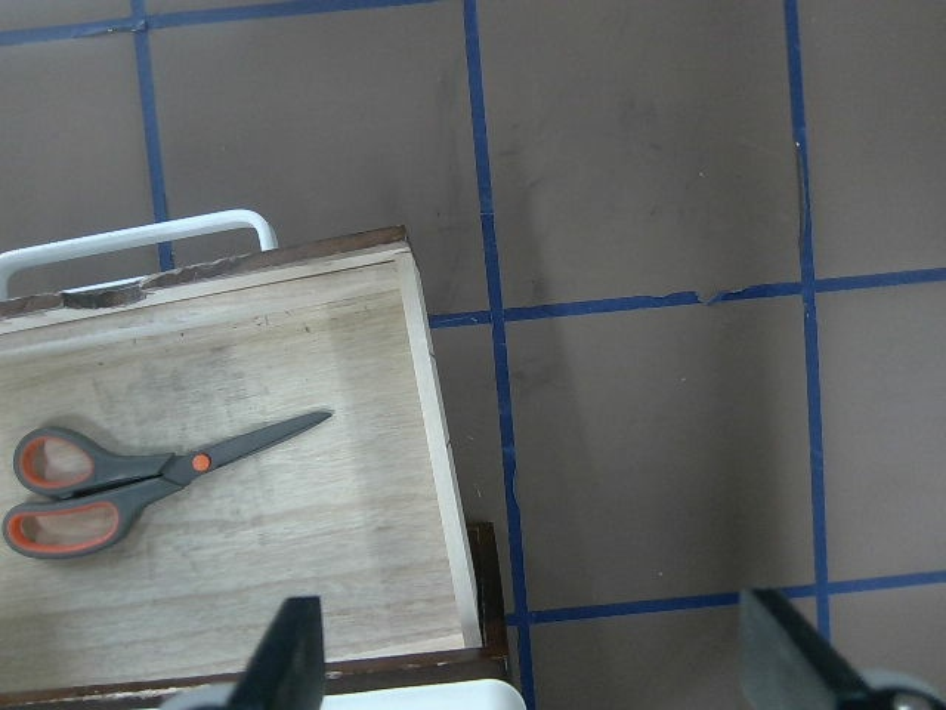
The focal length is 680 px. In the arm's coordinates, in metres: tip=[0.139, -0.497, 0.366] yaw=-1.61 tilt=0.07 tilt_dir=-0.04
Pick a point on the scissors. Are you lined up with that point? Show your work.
Scissors: at (104, 488)
Where the gripper would land: (494, 419)
Offset right in the picture ≈ -0.234 m
Offset up in the picture ≈ -0.023 m
Picture right, in the arm's axes = (cos(yaw), sin(yaw)) = (cos(-1.61), sin(-1.61)) = (-0.039, -0.999)
Picture up, in the arm's axes = (-sin(yaw), cos(yaw)) = (0.999, -0.039)
Move = offset right · picture right + offset up · picture up = -0.234 · (-0.039, -0.999) + (-0.023) · (0.999, -0.039) = (-0.014, 0.235) m
New position = tip + move = (0.139, -0.497) + (-0.014, 0.235) = (0.125, -0.262) m
Distance to move = √((-0.014)² + 0.235²) = 0.235 m
Lined up (within 0.02 m)? 0.235 ≥ 0.02, so no
